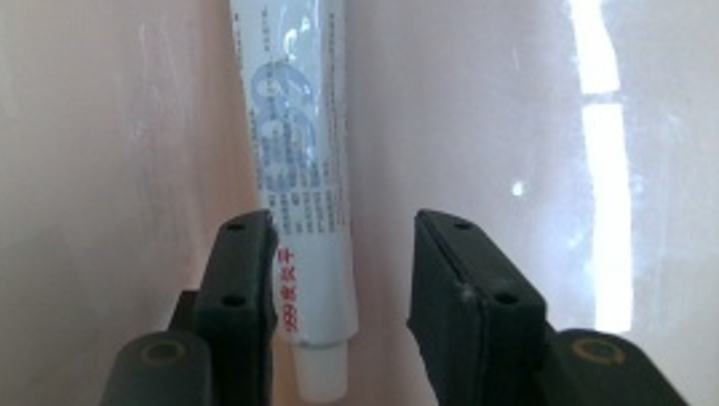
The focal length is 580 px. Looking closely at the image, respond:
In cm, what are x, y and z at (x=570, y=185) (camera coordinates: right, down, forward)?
(5.5, -0.4, 16.1)

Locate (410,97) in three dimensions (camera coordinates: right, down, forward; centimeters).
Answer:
(1.3, -2.9, 16.2)

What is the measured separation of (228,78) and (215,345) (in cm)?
11.2

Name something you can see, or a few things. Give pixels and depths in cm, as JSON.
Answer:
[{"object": "white tube", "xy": [290, 105], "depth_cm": 13.6}]

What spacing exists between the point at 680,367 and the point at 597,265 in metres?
0.036

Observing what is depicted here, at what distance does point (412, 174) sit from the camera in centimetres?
16.6

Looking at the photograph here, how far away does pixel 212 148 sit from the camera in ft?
0.565

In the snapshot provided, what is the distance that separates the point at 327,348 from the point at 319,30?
83 mm

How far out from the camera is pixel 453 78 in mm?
160

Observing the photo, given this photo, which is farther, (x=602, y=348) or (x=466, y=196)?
(x=466, y=196)

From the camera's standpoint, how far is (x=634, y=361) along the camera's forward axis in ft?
0.234

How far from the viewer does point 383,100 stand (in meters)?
0.163

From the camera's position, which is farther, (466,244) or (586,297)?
(586,297)

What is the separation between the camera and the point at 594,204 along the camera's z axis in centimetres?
16.1

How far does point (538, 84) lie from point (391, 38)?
4.0cm

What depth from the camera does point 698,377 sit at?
166 millimetres

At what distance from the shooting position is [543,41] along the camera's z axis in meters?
0.156

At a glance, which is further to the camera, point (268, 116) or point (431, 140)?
point (431, 140)
